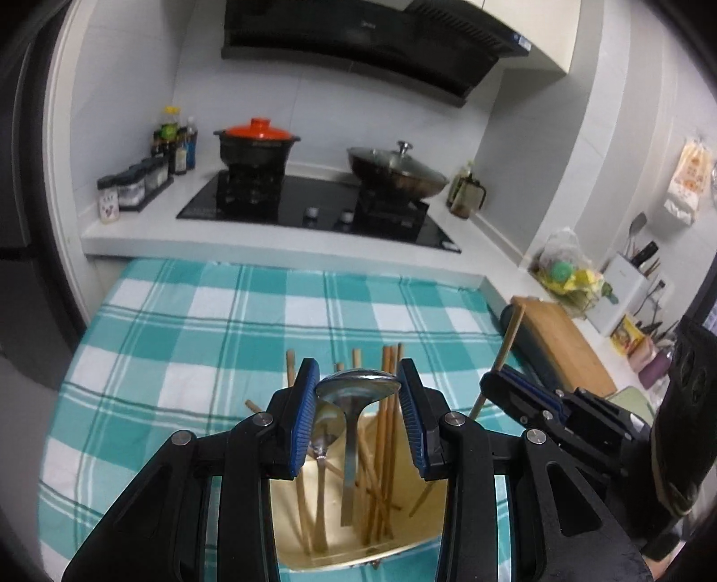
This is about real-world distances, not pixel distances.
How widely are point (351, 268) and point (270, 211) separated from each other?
256 mm

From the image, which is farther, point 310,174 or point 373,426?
point 310,174

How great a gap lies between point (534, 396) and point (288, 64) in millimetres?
1081

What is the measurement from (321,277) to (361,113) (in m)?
0.702

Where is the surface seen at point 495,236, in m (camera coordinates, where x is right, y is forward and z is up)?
(0.509, 0.907, 0.220)

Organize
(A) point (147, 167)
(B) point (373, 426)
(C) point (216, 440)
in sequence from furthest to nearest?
(A) point (147, 167), (B) point (373, 426), (C) point (216, 440)

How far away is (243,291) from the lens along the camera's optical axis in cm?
48.2

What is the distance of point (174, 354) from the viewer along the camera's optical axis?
341mm

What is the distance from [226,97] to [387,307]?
2.989 ft

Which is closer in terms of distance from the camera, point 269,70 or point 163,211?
point 163,211

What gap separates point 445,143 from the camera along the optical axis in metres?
0.968

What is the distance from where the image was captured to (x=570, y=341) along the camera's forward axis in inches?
19.53

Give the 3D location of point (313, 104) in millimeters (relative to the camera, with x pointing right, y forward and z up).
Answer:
(-151, 806, 686)

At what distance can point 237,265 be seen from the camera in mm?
530

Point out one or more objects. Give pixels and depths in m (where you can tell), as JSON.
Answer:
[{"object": "metal spoon", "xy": [356, 394]}, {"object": "orange-lidded pot", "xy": [256, 147], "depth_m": 0.588}, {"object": "wooden cutting board", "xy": [564, 344], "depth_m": 0.481}, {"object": "teal checked tablecloth", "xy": [202, 322], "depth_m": 0.404}, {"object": "cream utensil holder", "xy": [430, 523]}, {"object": "wok", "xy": [397, 173], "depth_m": 0.640}]

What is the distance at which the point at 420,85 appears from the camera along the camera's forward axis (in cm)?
76.4

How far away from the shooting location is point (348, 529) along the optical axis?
0.727 ft

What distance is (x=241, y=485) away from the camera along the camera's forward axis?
0.052 m
